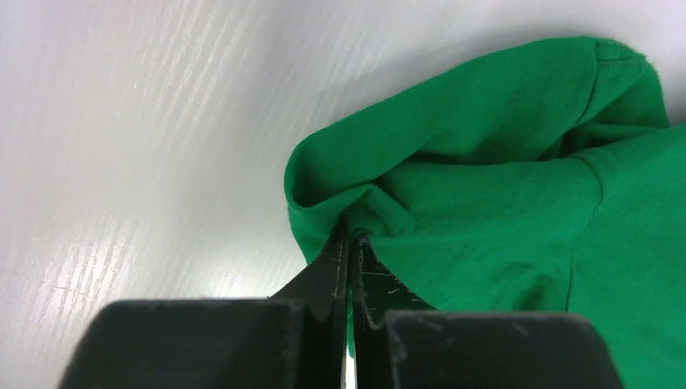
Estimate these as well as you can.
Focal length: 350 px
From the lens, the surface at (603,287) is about 159 mm away.
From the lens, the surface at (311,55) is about 121 mm away.
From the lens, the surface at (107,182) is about 135 mm away.
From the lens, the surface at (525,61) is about 120 mm away.
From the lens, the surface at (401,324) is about 32 mm away.
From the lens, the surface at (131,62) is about 118 mm away.
